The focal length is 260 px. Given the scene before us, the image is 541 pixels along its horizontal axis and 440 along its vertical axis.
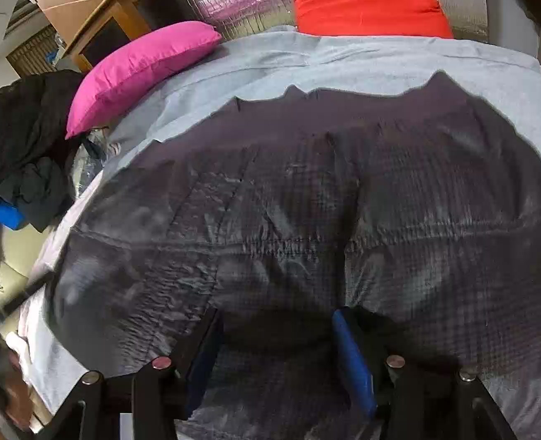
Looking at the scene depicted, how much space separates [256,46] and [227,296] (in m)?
0.467

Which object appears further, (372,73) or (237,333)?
(372,73)

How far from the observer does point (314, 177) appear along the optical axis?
0.168 meters

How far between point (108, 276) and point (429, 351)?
0.237 meters

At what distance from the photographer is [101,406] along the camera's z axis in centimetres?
4.7

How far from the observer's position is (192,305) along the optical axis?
144 mm

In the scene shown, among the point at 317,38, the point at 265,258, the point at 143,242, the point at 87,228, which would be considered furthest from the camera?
the point at 317,38

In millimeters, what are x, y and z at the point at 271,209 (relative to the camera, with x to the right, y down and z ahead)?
(0, -6, 161)

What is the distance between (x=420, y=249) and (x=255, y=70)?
16.23 inches

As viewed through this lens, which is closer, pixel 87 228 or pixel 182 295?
pixel 182 295

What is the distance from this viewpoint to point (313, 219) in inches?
5.78

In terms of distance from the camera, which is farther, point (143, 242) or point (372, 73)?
point (372, 73)

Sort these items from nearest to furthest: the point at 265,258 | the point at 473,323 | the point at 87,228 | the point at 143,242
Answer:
1. the point at 473,323
2. the point at 265,258
3. the point at 143,242
4. the point at 87,228

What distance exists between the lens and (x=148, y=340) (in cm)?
13.8

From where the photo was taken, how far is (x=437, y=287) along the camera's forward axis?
3.87 inches

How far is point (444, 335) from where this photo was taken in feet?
0.274

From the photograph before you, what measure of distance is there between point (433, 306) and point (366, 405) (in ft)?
0.198

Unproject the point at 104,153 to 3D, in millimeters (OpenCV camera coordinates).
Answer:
(-430, -182, 550)

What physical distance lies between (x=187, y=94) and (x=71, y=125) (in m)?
0.267

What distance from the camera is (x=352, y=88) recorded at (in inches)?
11.34

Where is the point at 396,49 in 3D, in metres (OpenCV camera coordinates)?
(0.211, -0.298, 0.328)

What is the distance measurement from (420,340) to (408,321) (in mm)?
11

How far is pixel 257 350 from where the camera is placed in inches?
4.51
